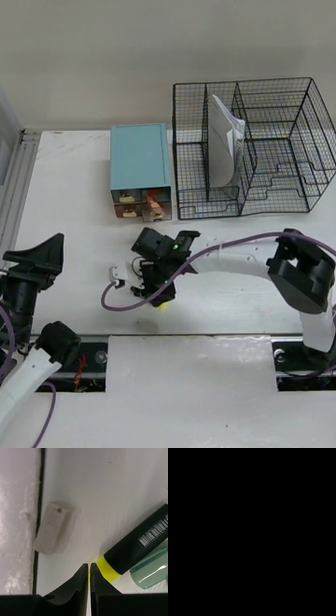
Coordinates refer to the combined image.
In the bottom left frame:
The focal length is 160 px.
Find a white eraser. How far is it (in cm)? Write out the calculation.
Position in the image: (52, 528)
Opposite edges: (44, 554), (63, 502)
Size in pixels = sqrt((63 - 44)^2 + (554 - 502)^2) = 55 px
True size: about 5.7 cm
Distance from the camera = focal length * true size / size in pixels = 160 * 5.7 / 55 = 16.6 cm
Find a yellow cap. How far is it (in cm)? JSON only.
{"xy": [107, 570], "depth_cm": 15.4}
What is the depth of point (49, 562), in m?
0.185
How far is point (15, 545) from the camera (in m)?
0.186
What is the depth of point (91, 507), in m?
0.154
